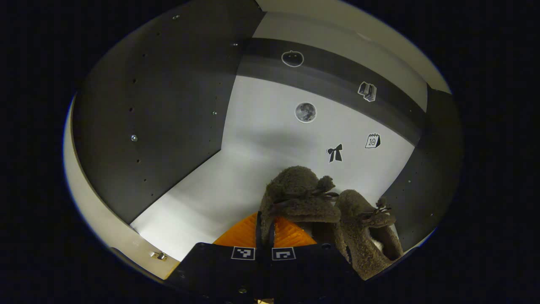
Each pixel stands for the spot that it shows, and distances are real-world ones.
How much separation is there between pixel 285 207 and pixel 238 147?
22.0 cm

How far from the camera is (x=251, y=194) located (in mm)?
226

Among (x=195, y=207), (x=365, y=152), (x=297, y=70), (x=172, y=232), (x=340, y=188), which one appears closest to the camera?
(x=172, y=232)

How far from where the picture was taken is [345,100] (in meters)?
0.205

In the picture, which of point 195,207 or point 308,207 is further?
point 195,207

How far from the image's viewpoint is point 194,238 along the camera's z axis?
0.111m

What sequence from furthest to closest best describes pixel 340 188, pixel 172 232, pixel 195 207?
pixel 340 188 > pixel 195 207 > pixel 172 232

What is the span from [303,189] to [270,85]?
21.0 centimetres

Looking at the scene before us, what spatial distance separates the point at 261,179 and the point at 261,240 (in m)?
0.194

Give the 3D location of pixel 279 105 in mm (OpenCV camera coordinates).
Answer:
(19, -105, 241)

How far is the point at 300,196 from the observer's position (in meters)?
0.132

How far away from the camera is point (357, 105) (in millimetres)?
202

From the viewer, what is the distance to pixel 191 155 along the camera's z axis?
0.646 feet

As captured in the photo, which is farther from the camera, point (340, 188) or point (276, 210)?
point (340, 188)

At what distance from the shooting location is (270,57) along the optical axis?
19.1 cm

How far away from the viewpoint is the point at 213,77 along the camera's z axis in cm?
15.8

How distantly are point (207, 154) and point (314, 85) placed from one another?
25.5cm

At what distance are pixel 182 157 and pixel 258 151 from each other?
17.0 centimetres

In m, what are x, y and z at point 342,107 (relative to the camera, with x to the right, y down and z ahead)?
(0.139, -0.099, 0.214)

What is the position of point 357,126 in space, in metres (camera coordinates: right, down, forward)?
(0.178, -0.062, 0.224)

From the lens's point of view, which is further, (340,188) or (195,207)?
(340,188)

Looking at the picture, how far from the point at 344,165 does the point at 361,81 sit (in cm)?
21.1

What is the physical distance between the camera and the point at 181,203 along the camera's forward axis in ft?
0.497
